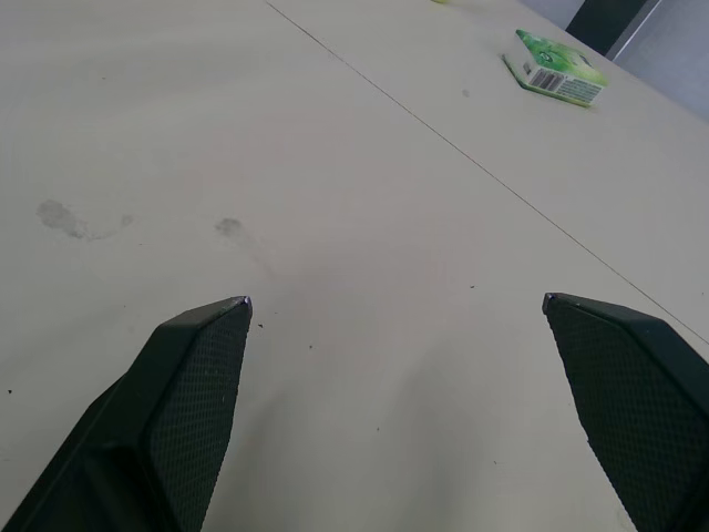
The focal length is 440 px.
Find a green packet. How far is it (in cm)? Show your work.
Position in the image: (547, 67)
Endpoints: (507, 53), (604, 86)
Apparent size = sqrt((604 - 507)**2 + (86 - 53)**2) = 102 px
Actual size ~ 8.7 cm
Distance from the camera = focal length * actual size / apparent size = 440 * 8.7 / 102 = 37.5 cm
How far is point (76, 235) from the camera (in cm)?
13.7
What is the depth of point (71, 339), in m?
0.116
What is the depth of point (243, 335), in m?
0.098
